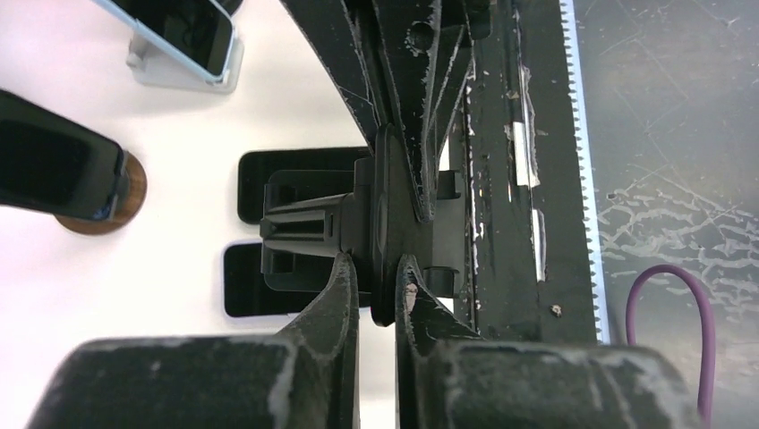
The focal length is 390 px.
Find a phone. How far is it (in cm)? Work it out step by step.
Position in the image: (62, 163)
Edge pixels: (47, 212), (65, 118)
Apparent size = √((65 - 47)² + (212 - 118)²) = 96 px
True size ≈ 7.4 cm
Depth = focal length × true size / apparent size = 390 × 7.4 / 96 = 30.1 cm
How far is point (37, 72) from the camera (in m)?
0.41
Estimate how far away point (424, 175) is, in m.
0.15
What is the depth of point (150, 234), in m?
0.38
